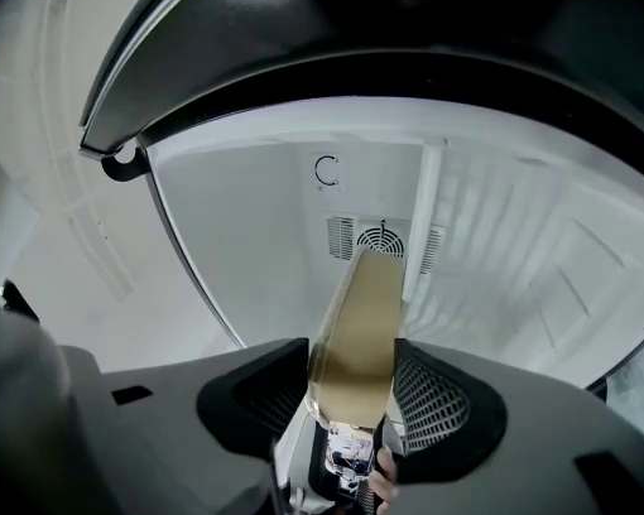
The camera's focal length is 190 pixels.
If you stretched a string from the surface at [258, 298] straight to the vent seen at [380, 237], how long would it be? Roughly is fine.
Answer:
roughly 0.21 m
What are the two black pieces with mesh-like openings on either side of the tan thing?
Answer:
The gripper's fingers
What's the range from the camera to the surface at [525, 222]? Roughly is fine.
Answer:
It's about 0.17 m away.
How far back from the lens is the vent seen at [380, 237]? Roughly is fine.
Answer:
It's roughly 0.29 m from the lens.
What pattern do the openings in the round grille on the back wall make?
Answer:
They are dark curved slots arranged in rings.
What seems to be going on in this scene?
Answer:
A tan item is being held at an open white fridge-like compartment, apparently to be put in or taken out.
